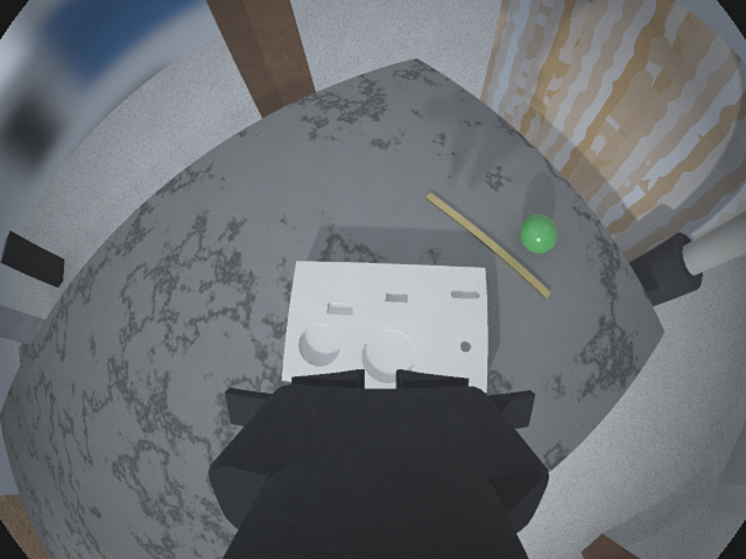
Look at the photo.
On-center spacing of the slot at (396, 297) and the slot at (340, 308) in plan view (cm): 5
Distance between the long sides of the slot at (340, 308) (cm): 1
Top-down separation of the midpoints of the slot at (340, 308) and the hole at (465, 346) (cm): 11
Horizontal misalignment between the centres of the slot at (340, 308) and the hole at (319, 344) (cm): 3
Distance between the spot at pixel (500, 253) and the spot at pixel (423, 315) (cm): 10
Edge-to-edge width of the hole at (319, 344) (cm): 4
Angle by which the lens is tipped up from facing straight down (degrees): 18
